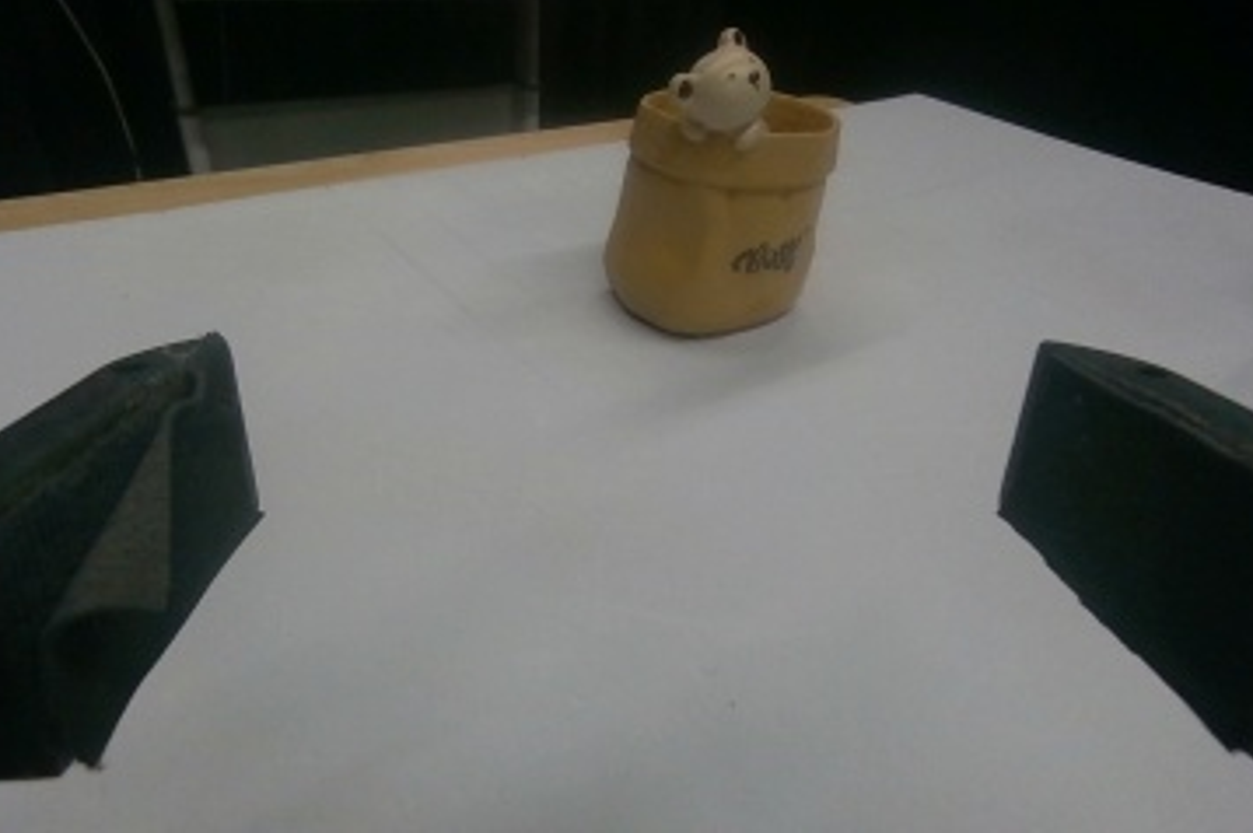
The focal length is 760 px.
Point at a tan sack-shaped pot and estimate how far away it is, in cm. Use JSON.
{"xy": [715, 218], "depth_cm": 26.9}
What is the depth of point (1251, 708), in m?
0.068
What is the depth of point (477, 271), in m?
0.333
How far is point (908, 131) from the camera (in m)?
0.567
